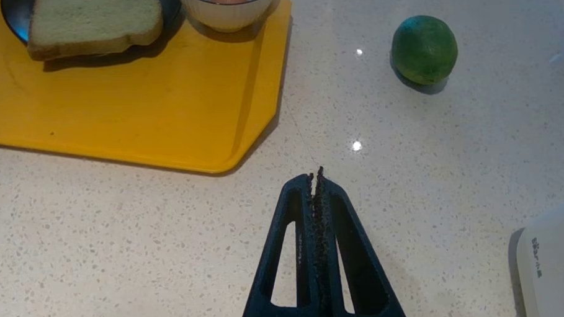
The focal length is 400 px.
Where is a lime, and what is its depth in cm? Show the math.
Pixel: (424, 54)
Edges: (418, 83), (431, 17)
Span in pixels = √((431 - 418)² + (83 - 17)²) = 67 px
Real span ≈ 6.8 cm
Distance from the camera = focal length × real span / span in pixels = 400 × 6.8 / 67 = 40.6 cm
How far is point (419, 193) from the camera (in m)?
0.40
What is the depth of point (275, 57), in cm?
42.7
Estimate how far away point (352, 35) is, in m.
0.49
